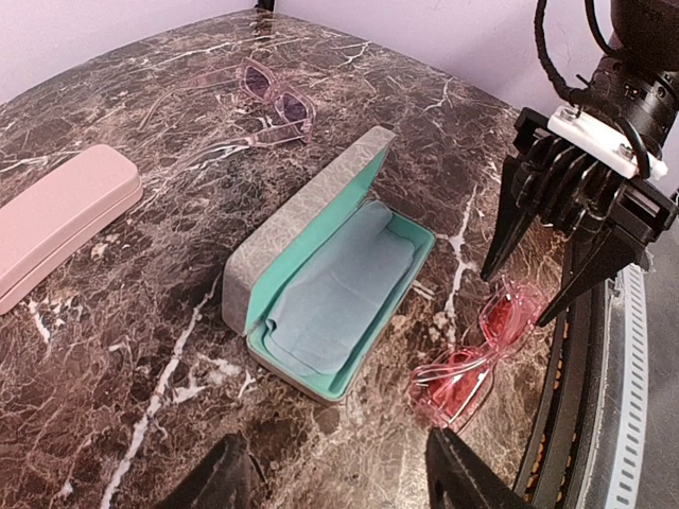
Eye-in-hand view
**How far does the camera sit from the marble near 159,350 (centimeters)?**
20.1 centimeters

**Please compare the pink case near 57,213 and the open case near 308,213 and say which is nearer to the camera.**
the open case

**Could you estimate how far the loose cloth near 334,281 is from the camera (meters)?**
0.249 meters

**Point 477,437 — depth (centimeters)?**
20.0 centimeters

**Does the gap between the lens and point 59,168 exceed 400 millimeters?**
nope

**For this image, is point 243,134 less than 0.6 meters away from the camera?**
yep

